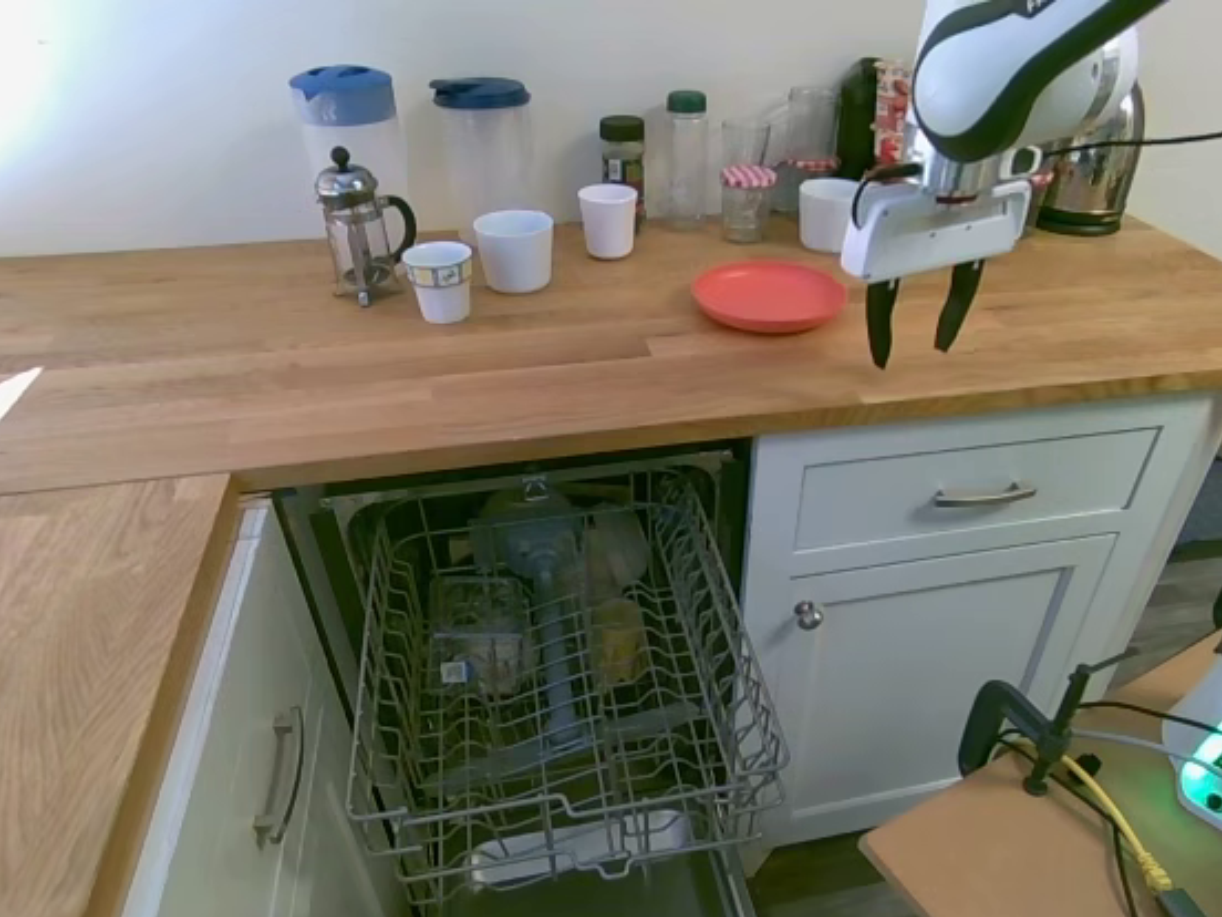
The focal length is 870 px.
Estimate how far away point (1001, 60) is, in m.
0.579
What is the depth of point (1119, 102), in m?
0.657
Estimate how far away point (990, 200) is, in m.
0.805
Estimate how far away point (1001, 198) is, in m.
0.810
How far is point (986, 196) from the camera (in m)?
0.793
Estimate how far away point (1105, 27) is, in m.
0.533
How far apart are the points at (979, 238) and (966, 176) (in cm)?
9.1
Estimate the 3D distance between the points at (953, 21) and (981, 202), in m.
0.225
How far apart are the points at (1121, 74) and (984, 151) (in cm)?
12.1
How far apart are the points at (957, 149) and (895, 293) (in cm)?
19.3
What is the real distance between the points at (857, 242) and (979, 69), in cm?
19.2
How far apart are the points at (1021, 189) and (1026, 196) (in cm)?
1.0
